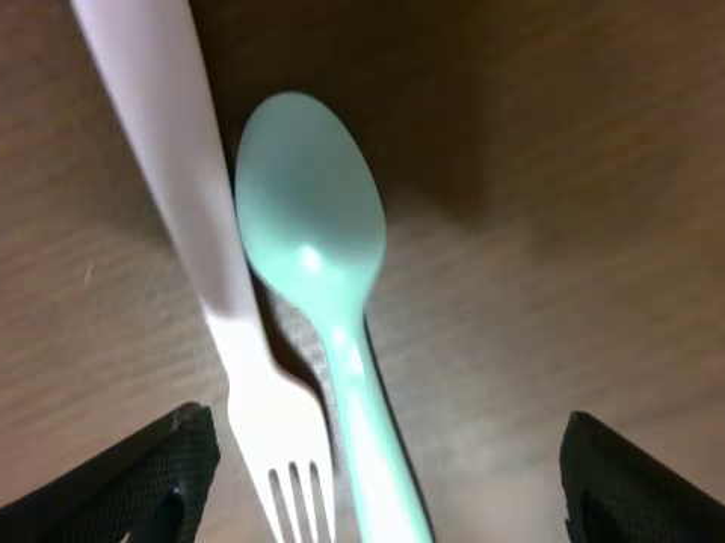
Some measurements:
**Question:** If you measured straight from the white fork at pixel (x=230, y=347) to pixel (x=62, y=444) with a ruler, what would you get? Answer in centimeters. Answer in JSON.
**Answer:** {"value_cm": 6.2}

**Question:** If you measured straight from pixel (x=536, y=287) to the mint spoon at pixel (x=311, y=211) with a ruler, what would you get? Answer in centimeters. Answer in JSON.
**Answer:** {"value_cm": 6.4}

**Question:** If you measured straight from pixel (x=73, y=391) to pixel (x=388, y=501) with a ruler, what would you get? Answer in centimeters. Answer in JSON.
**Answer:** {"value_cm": 9.4}

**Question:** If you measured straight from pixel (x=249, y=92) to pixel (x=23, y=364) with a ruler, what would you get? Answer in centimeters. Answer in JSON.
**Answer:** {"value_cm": 9.4}

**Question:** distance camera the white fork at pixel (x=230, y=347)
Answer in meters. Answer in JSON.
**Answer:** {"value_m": 0.124}

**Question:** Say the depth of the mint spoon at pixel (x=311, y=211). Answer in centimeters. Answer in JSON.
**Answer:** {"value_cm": 11.1}

